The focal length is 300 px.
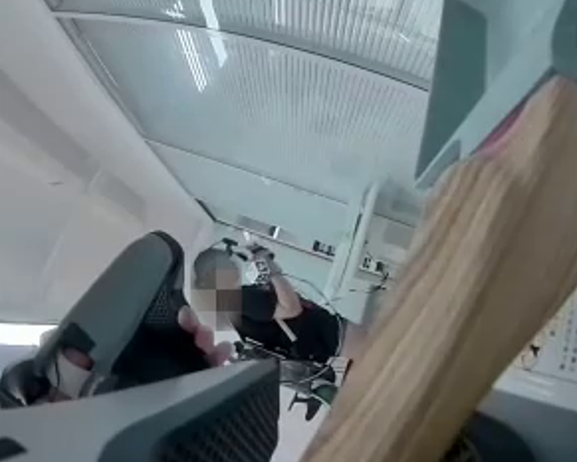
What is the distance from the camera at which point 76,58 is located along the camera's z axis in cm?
122.5

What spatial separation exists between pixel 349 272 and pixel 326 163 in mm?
553

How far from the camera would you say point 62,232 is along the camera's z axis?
2.632 metres

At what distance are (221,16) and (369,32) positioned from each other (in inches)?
18.59

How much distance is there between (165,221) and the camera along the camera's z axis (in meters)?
3.899

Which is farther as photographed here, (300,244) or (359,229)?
(300,244)

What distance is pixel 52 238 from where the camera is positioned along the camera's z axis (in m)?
2.531

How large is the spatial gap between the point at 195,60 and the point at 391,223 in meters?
1.443

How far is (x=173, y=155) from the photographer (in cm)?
210.8

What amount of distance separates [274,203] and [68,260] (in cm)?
228.3

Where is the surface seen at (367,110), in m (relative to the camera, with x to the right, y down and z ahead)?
(0.277, -0.435, 0.997)

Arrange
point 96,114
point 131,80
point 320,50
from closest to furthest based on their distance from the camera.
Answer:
point 320,50 < point 131,80 < point 96,114

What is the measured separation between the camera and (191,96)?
131.4 centimetres

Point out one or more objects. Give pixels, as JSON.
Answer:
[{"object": "handle", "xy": [453, 336]}]

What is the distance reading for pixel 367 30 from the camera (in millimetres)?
697

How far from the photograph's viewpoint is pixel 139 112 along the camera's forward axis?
1.646 meters

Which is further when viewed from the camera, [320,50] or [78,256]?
[78,256]

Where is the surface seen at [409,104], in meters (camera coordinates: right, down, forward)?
(0.392, -0.423, 0.887)
